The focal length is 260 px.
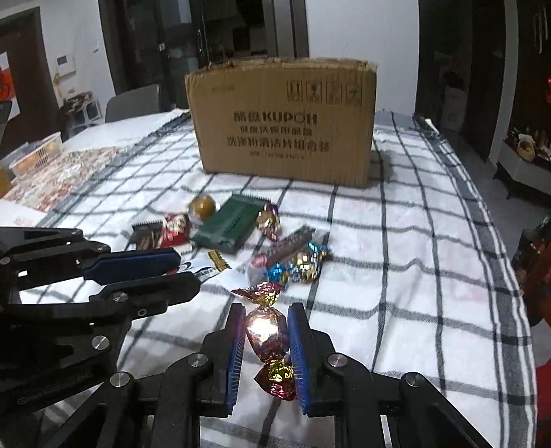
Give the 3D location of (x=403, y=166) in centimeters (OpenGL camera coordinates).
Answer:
(19.9, 9.1, -36.3)

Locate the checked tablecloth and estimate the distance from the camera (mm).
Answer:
(410, 254), 226 mm

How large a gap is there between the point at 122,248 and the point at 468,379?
35.0 centimetres

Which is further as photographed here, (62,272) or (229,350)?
(62,272)

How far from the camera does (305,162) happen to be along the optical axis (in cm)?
31.6

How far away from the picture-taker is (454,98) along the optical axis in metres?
2.431

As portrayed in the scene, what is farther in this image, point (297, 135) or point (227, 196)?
point (227, 196)

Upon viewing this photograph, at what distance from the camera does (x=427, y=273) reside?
20.5 centimetres

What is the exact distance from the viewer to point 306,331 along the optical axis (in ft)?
0.307

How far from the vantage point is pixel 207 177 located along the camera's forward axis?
370mm

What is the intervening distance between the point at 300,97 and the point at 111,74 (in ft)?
7.089

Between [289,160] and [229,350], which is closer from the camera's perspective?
[229,350]

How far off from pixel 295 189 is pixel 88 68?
243.5 cm

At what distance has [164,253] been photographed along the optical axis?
0.143 meters

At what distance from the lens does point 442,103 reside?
8.475 feet

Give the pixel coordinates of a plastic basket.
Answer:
(38,157)

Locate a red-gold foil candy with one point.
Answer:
[267,336]

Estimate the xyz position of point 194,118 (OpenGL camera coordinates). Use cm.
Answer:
(-10.8, 14.4, -32.1)

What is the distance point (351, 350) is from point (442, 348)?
0.074 m

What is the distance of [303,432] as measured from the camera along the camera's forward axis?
0.387 ft
